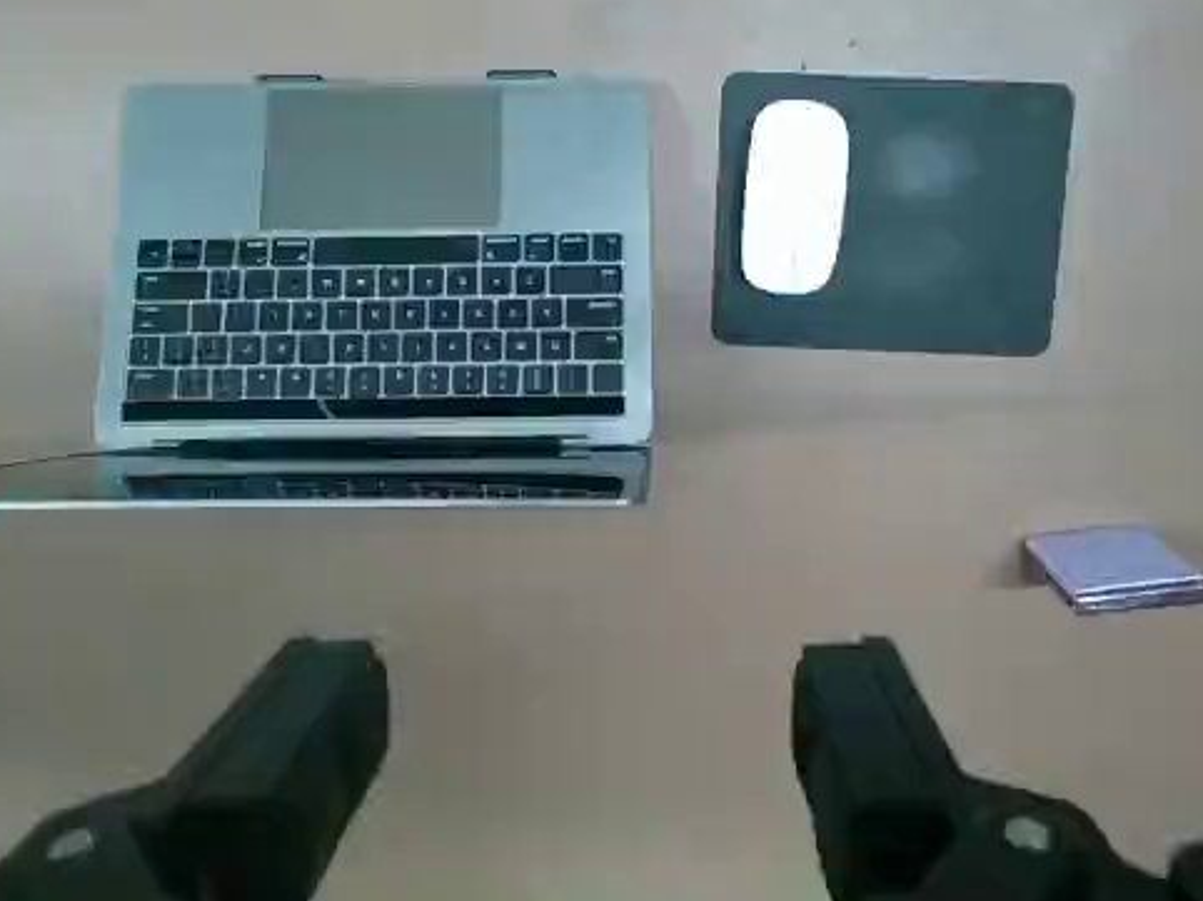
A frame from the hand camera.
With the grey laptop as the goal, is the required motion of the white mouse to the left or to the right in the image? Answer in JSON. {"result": "left"}
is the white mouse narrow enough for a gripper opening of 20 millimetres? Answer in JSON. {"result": false}
